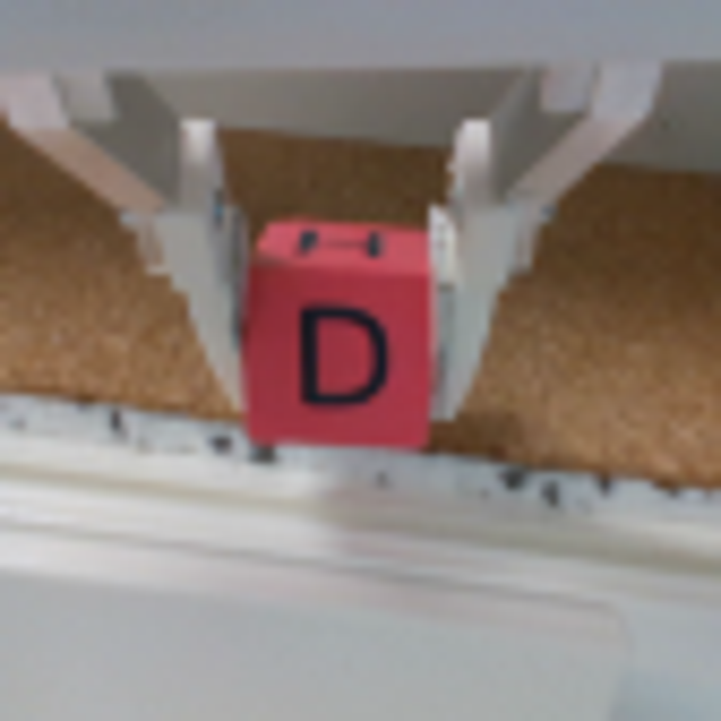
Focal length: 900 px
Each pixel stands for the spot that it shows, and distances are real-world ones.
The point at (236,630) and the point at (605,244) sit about 0.20 m from each other.
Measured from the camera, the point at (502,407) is 0.20 m away.
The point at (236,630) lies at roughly 0.16 m from the camera.
